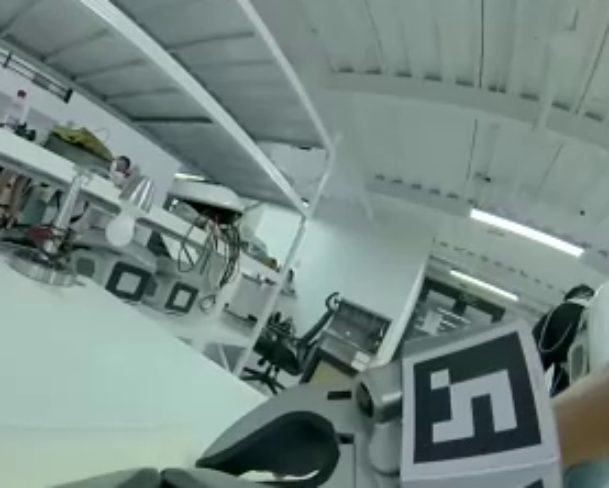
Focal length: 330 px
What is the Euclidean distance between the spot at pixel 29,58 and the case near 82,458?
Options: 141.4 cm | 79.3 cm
141.4 cm
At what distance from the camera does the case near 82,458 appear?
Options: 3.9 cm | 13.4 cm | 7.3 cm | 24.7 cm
13.4 cm
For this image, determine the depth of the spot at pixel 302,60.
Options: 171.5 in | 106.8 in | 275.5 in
106.8 in
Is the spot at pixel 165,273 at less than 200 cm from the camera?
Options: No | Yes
Yes
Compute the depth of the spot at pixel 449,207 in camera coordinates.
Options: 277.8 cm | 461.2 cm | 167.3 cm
461.2 cm
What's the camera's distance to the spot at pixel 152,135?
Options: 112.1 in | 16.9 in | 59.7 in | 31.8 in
59.7 in
